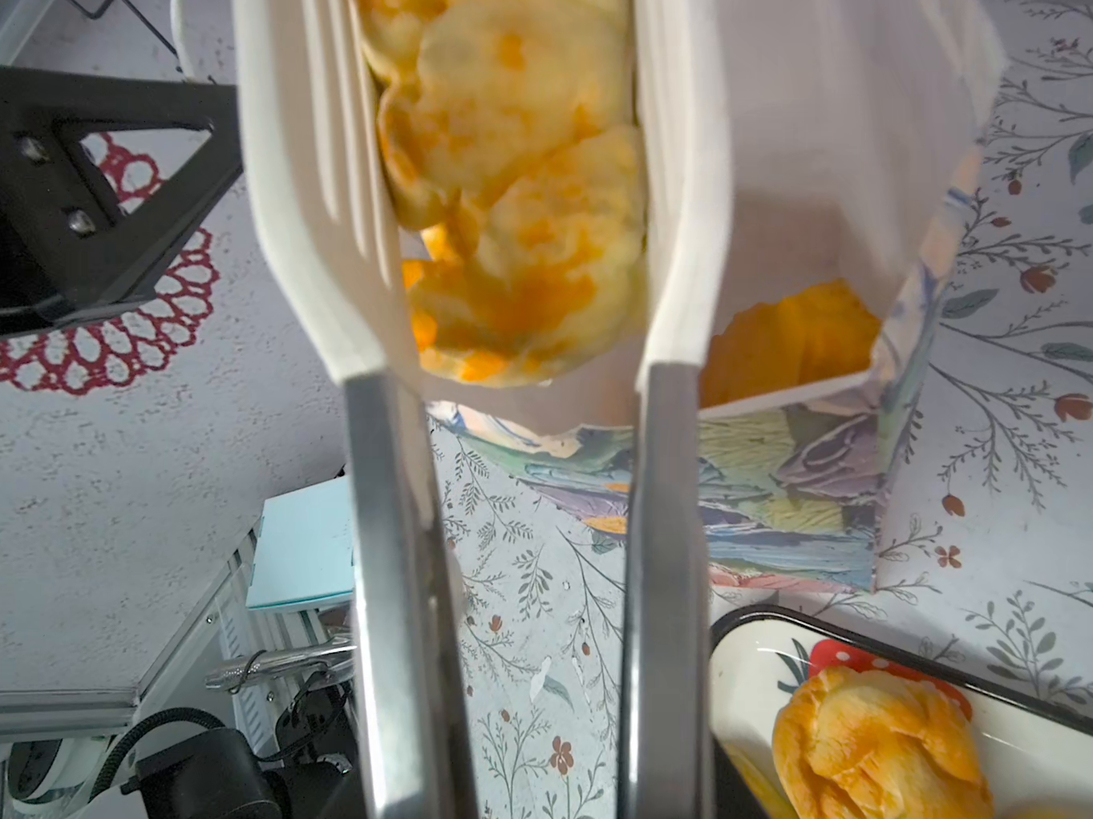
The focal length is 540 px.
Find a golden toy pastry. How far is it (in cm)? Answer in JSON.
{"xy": [875, 756], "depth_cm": 24.1}
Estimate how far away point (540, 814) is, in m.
0.353
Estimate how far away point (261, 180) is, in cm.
6.5
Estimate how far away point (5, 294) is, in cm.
16.0
